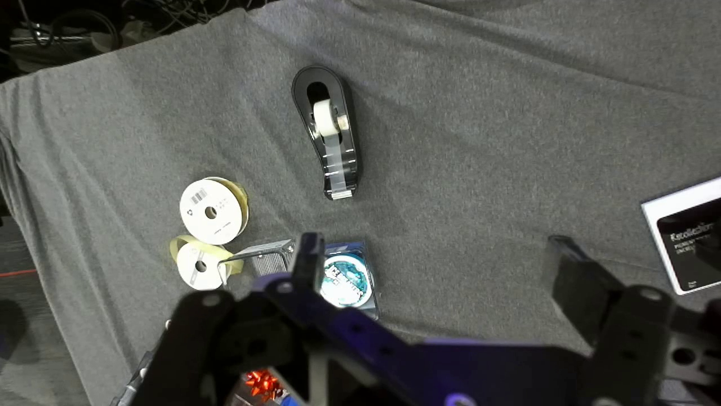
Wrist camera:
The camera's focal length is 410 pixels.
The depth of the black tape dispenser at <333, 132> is five hundred ten millimetres.
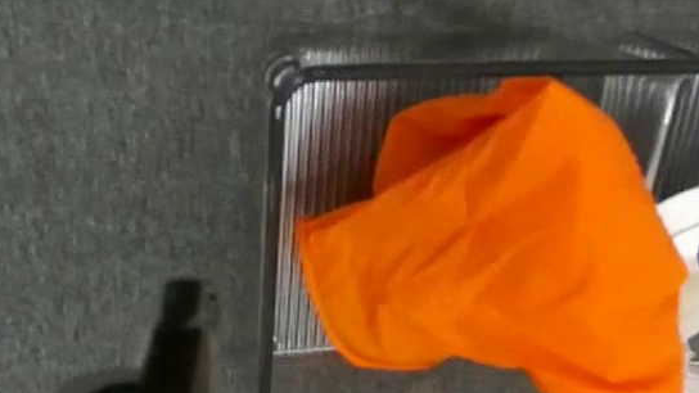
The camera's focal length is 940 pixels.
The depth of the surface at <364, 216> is two hundred fifty-seven millimetres.
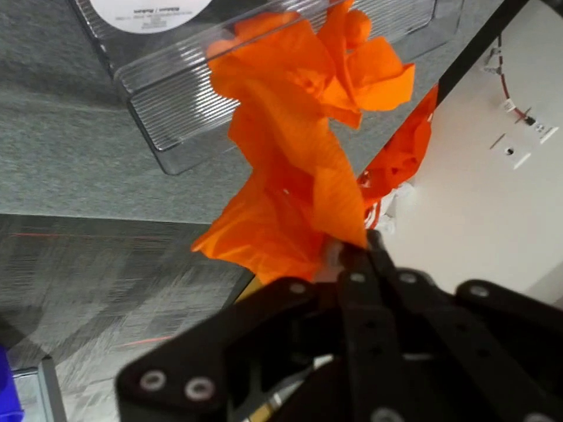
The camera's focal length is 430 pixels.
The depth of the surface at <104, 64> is two hundred sixty-two millimetres.
